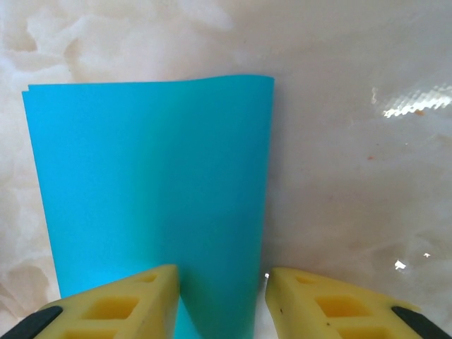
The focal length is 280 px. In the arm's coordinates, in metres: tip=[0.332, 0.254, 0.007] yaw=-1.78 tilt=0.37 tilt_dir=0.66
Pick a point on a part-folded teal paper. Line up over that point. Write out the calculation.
Part-folded teal paper: at (151, 169)
Where the gripper would land: (228, 277)
Gap right in the image ≈ -0.025 m
Gap up in the image ≈ 0.037 m
Image right, in the arm's axes = (cos(yaw), sin(yaw)) = (cos(-1.78), sin(-1.78)) = (-0.208, -0.978)
Image up, in the arm's axes = (-sin(yaw), cos(yaw)) = (0.978, -0.208)
Move = gap right × image right + gap up × image up = -0.025 × (-0.208, -0.978) + 0.037 × (0.978, -0.208) = (0.041, 0.017) m
Goal = tip + move = (0.332, 0.254) + (0.041, 0.017) = (0.373, 0.271) m
Distance to move = √(0.041² + 0.017²) = 0.044 m
Lined up before moving (within 0.02 m)? 0.044 ≥ 0.02, so no
